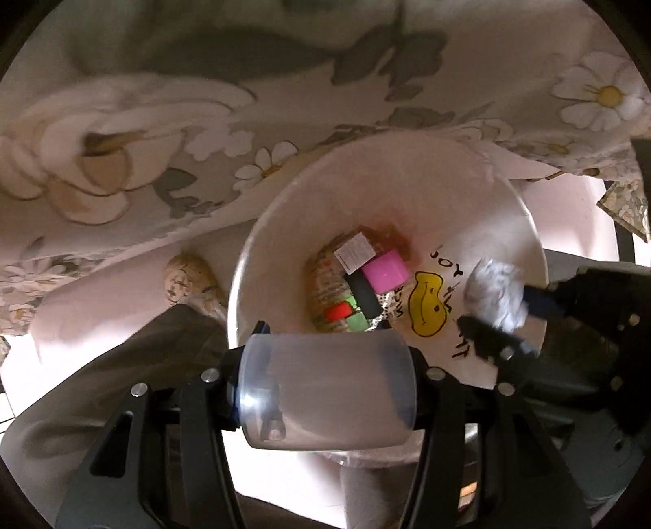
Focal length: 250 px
From where the picture was taken, the paper ball seen at x=496, y=293 is about 11.2 cm away.
From the camera's viewpoint, the farther of the white round trash bin seen at x=509, y=212 and the patterned slipper seen at x=191, y=277 is the patterned slipper.
The picture puts the point at x=164, y=274 at a depth of 39.2 cm.
The actual distance between the point at x=133, y=295 and the white round trash bin seen at x=509, y=212 is close to 61.8 cm.
